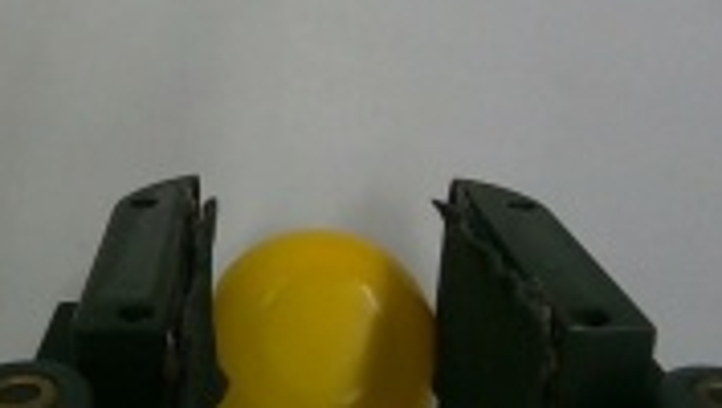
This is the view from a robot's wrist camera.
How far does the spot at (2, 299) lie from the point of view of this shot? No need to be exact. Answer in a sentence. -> The spot at (2, 299) has a depth from the camera of 116 millimetres.
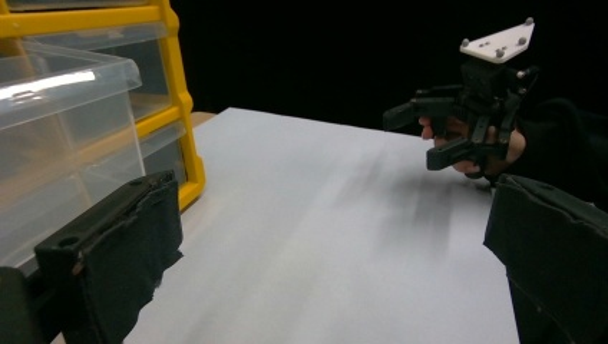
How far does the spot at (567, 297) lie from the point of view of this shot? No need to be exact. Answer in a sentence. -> The spot at (567, 297) has a depth from the camera of 67 millimetres.
